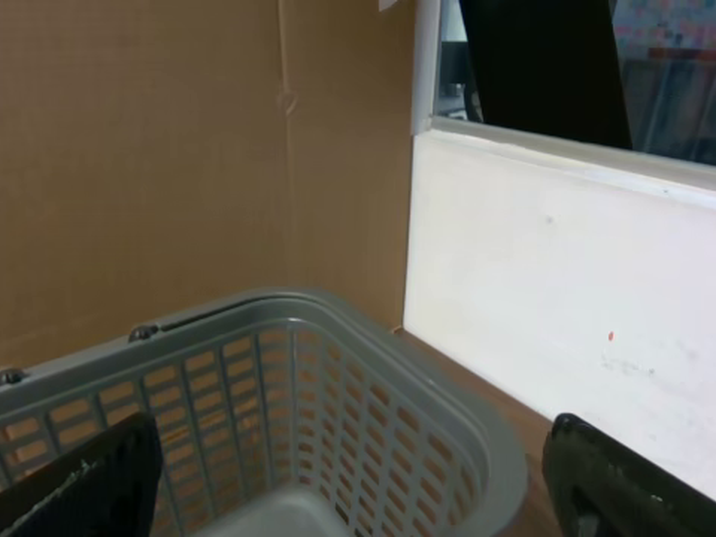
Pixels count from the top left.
The grey basket seen at column 297, row 403 sits 0.496 m from the camera.
The lateral offset of the grey basket seen at column 297, row 403 from the gripper fingertips is 0.053 m to the left.
